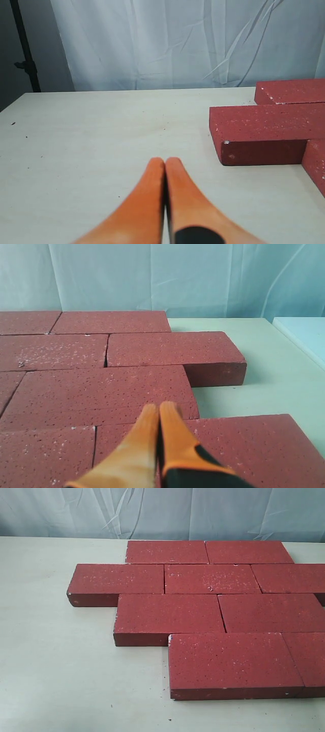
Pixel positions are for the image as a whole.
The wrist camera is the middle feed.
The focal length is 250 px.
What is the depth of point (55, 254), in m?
0.621
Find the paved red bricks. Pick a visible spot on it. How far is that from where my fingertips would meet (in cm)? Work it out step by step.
Where the fingertips would meet: at (160, 422), depth ≈ 12.0 cm
Paved red bricks: at (101, 391), depth ≈ 34.1 cm
Forward = object depth − fingertip depth = 34.1 − 12.0 = 22.1 cm
Right of the fingertips ≈ -8.2 cm
Down from the fingertips ≈ 1.8 cm
Total distance = √(forward² + right² + down²) = √(22.1² + (-8.2)² + 1.8²) = 23.6 cm
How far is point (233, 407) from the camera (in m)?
0.400
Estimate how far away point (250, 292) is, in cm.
70.6
